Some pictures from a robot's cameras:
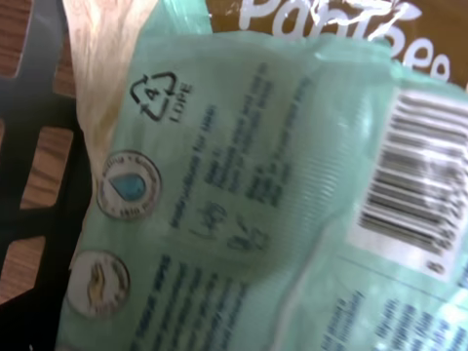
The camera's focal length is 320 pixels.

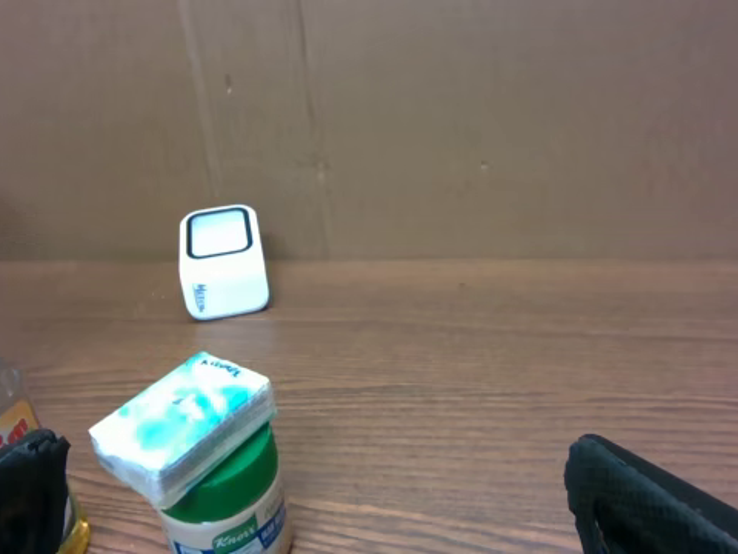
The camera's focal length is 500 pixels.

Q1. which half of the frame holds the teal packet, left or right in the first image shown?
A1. right

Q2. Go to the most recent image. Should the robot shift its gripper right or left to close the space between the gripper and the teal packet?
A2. left

